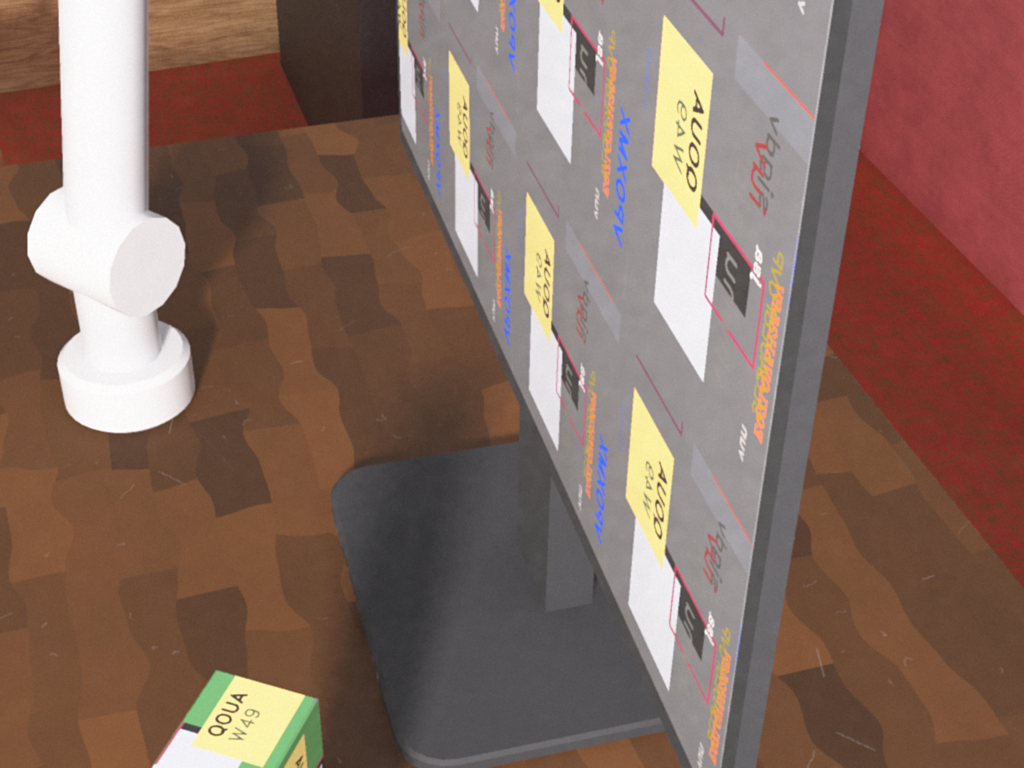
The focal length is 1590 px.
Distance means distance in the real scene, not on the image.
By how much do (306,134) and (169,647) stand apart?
1.770 ft

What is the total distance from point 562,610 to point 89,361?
1.061 feet

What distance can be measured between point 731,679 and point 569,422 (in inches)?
7.00

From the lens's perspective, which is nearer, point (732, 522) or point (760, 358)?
point (760, 358)

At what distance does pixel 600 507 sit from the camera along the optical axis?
2.086 feet

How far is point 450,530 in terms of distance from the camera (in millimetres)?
855

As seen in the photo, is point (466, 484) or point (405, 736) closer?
point (405, 736)

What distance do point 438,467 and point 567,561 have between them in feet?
0.439

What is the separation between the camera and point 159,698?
0.771 metres

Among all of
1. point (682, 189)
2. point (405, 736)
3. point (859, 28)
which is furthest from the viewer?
point (405, 736)

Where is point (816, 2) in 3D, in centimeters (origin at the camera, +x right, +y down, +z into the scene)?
(7.3, -9.1, 37.8)

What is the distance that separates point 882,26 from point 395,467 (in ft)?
7.027

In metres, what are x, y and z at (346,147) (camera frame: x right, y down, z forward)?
(-0.126, -0.181, 1.212)

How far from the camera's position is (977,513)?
2153 mm

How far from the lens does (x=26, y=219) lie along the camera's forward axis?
1121 mm

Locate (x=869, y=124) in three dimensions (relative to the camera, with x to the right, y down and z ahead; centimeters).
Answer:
(65.4, -47.5, 290.0)

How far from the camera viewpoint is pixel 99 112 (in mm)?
834

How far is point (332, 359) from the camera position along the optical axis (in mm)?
994

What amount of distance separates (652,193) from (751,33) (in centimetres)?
10.4

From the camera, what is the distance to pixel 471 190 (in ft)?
2.567

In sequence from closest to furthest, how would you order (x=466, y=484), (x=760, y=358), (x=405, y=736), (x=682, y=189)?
1. (x=760, y=358)
2. (x=682, y=189)
3. (x=405, y=736)
4. (x=466, y=484)

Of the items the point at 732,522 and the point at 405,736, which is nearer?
the point at 732,522

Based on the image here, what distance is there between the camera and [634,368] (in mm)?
564
